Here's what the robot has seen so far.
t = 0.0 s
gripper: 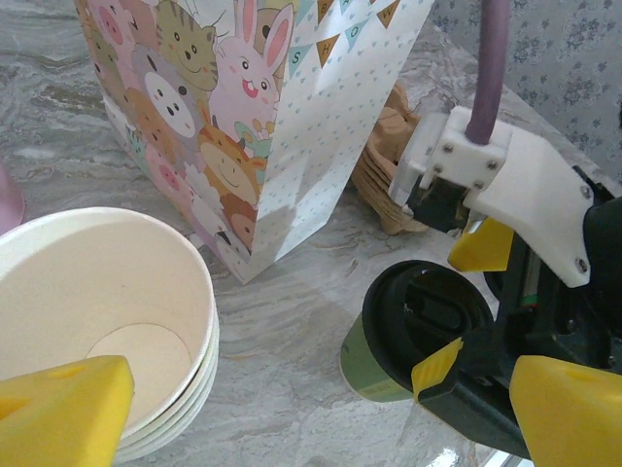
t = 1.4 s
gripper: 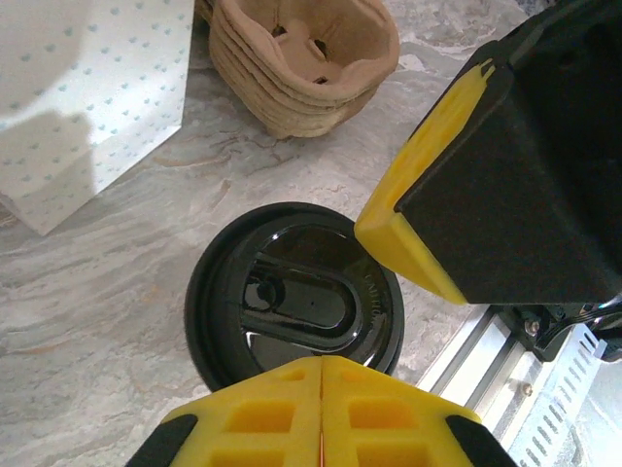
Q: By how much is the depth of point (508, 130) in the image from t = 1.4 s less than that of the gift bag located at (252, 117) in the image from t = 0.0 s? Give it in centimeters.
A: 11.8 cm
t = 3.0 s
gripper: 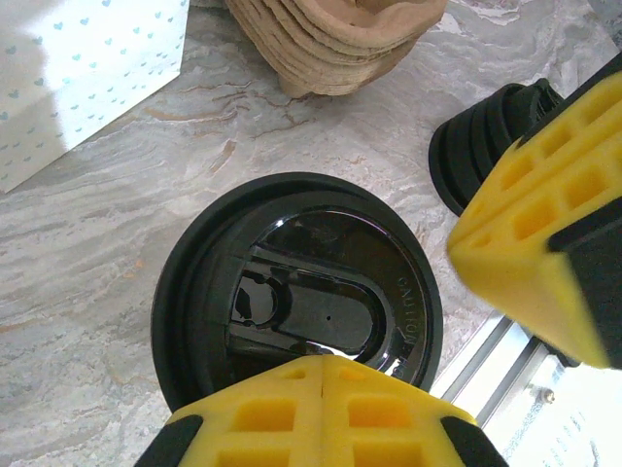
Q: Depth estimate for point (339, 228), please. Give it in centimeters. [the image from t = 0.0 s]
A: Around 40.0 cm
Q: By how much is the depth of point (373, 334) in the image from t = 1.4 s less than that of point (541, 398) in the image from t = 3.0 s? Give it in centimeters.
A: 14.3 cm
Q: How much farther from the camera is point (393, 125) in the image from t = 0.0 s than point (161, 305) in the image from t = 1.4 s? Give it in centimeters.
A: 14.7 cm
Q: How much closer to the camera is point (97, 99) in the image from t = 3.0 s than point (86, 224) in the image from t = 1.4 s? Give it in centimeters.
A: 5.2 cm
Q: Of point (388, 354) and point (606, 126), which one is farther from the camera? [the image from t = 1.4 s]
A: Point (388, 354)
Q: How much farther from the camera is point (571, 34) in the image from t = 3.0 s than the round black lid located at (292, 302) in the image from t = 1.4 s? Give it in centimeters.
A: 26.9 cm
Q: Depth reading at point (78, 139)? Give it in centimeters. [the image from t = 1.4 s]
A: Around 17.8 cm
